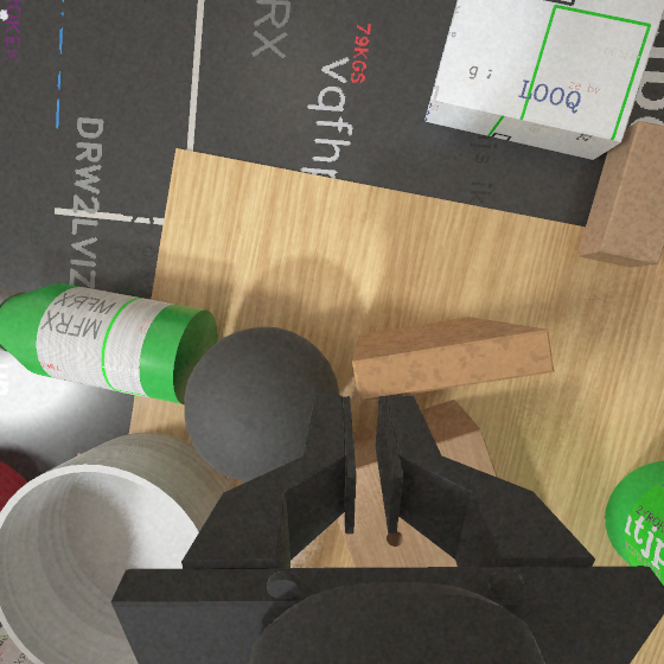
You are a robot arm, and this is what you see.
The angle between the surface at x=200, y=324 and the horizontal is 90°.
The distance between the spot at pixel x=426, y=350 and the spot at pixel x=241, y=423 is 70 mm.
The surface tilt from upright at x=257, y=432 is 80°.
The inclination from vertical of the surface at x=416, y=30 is 90°.
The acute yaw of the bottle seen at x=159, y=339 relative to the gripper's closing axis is 10°.
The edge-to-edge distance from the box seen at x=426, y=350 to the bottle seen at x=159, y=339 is 73 mm.
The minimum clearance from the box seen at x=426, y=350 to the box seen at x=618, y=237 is 58 mm.
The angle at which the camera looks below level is 83°.
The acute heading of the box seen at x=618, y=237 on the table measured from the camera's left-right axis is 77°.
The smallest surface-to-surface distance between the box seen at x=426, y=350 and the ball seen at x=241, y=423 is 12 mm.
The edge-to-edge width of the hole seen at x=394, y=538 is 7 mm.
